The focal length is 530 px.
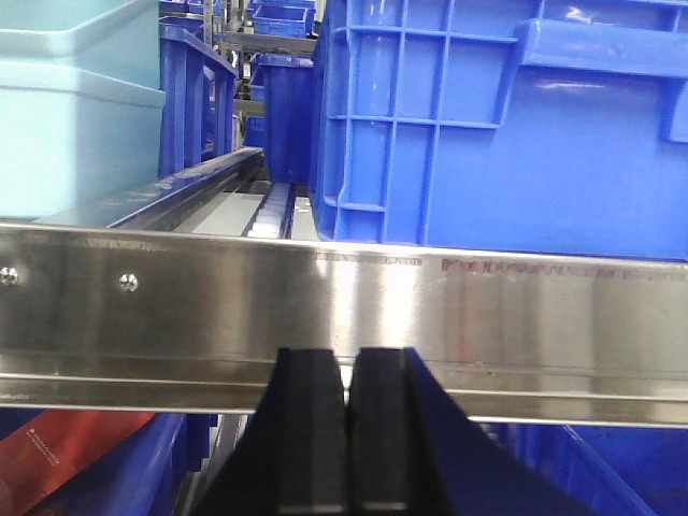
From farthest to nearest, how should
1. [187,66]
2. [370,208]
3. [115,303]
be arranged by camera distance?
[187,66]
[370,208]
[115,303]

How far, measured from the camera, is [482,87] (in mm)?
320

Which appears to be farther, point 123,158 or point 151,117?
point 151,117

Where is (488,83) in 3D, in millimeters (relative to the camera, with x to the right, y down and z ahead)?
(86, -94, 319)

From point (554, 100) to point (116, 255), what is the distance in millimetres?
261

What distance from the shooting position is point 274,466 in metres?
0.076

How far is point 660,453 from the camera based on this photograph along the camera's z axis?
2.751 ft

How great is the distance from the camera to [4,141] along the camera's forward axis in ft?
1.128

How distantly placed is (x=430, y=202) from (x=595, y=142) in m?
0.107

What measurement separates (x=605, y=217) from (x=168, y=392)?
283mm

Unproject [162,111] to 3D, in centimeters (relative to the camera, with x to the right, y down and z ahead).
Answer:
(-19.0, -13.6, 55.9)

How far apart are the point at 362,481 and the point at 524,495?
23 millimetres

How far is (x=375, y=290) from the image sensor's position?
280 mm

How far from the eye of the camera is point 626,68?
30.6 centimetres

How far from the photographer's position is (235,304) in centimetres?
27.3

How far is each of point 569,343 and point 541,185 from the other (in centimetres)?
10.1

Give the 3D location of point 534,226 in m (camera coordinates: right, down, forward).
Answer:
(0.122, -0.009, 0.343)

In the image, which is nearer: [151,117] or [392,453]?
[392,453]

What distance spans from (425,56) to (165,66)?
1.101 ft

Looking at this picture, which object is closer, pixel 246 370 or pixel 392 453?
pixel 392 453

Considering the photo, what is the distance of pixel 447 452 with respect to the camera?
0.076 meters

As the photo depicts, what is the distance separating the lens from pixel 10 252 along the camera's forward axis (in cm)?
25.9

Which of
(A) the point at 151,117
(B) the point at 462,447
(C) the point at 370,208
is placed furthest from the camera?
(A) the point at 151,117
